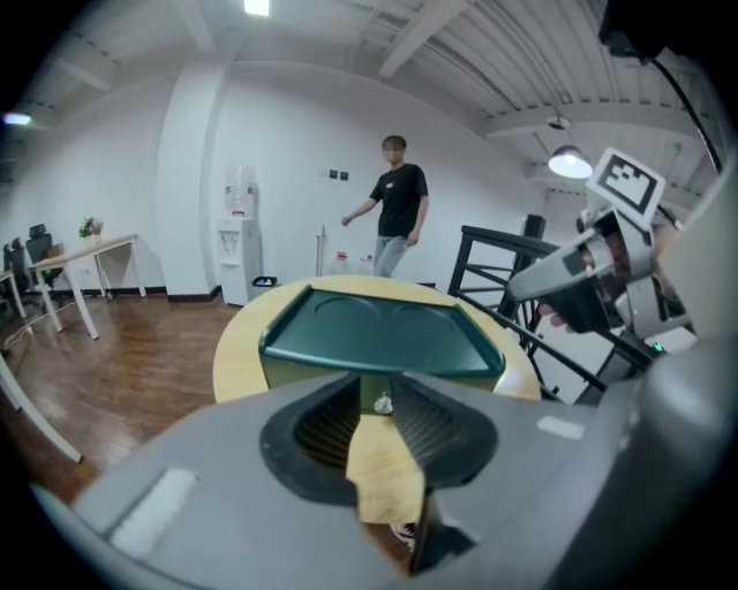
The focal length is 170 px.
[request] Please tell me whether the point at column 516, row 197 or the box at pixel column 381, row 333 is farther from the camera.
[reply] The point at column 516, row 197.
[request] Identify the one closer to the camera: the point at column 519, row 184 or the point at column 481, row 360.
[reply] The point at column 481, row 360.
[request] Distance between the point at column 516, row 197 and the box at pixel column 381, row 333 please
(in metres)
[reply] 4.28 m.
